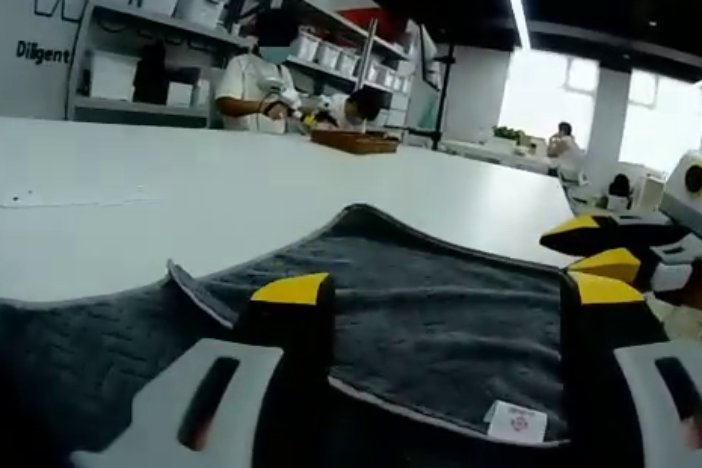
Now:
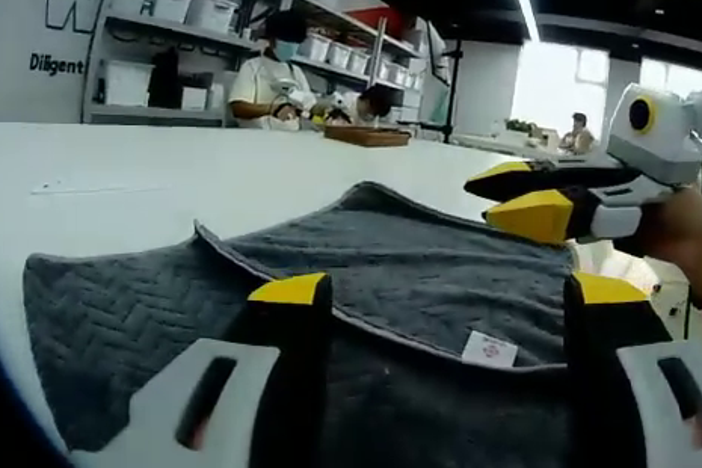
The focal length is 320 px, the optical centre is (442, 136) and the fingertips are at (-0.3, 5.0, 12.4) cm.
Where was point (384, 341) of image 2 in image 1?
[398, 419]
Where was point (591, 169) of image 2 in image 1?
[647, 226]
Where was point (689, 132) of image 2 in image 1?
out of view
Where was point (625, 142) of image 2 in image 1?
[680, 203]
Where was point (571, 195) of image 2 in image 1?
[636, 253]
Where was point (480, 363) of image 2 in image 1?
[508, 439]
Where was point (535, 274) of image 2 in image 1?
[546, 313]
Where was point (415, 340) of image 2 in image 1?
[430, 414]
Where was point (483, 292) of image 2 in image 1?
[495, 339]
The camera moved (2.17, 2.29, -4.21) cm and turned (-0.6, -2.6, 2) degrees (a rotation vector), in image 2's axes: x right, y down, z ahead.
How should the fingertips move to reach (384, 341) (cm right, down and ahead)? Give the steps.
Match in image 1: (398, 419)
Lens distortion: too large to triangulate
Estimated depth: about 16.1 cm
Right of the camera: about -3.5 cm
Down from the camera: about 12.3 cm
Offset = (right, down, depth) - fingertips = (-3.5, 12.3, 16.1) - (-0.3, 5.0, 12.4) = (-3.2, 7.3, 3.7) cm
Is that point where the fingertips would close? no
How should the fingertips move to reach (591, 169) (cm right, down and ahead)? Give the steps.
Match in image 1: (647, 226)
Lens distortion: too large to triangulate
Estimated depth: about 21.4 cm
Right of the camera: about 10.8 cm
Down from the camera: about 2.4 cm
Offset = (right, down, depth) - fingertips = (10.8, 2.4, 21.4) - (-0.3, 5.0, 12.4) = (11.1, -2.6, 9.0) cm
Is that point where the fingertips would close? no
